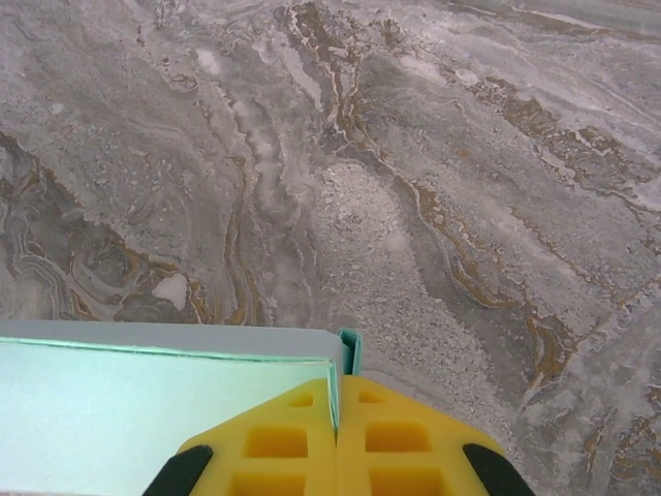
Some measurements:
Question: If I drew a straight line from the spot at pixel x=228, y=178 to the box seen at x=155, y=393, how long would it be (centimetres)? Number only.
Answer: 17.7

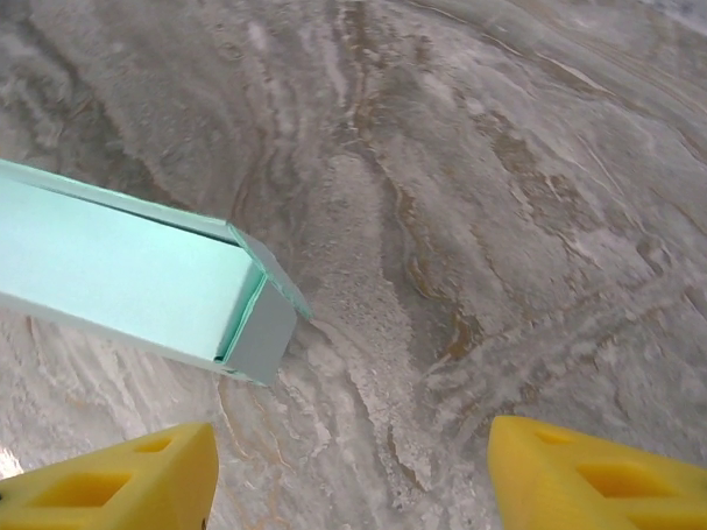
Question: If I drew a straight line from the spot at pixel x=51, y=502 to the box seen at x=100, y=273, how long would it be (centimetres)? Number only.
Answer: 10.1

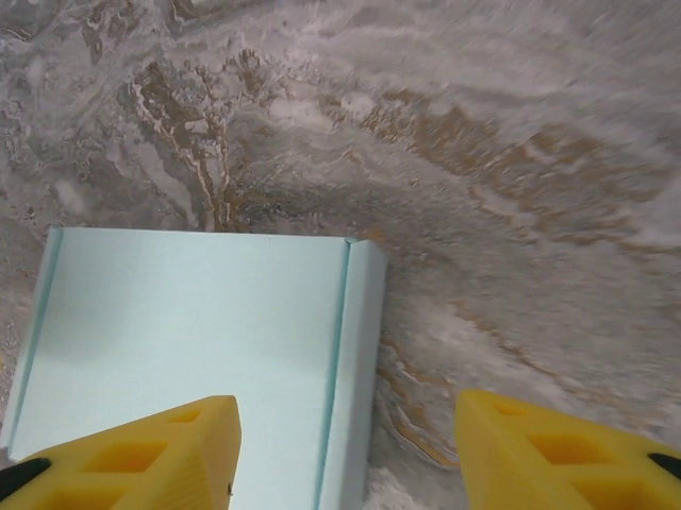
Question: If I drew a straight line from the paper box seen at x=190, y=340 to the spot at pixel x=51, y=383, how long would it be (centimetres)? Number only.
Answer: 7.3

